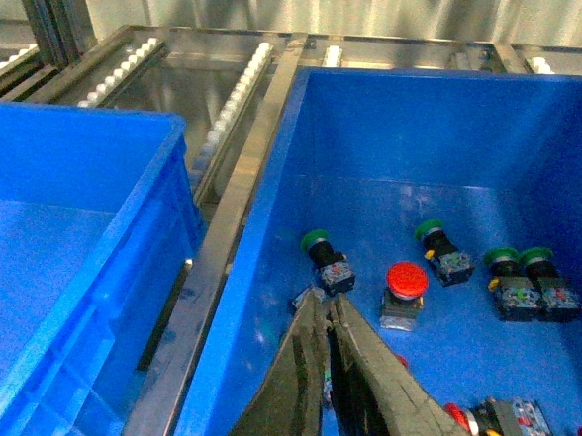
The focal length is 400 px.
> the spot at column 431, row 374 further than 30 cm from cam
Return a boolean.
True
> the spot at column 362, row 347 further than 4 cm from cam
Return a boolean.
True
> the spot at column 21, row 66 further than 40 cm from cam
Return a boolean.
True
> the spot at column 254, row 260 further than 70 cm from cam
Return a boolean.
False
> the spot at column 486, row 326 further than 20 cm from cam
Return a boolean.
True
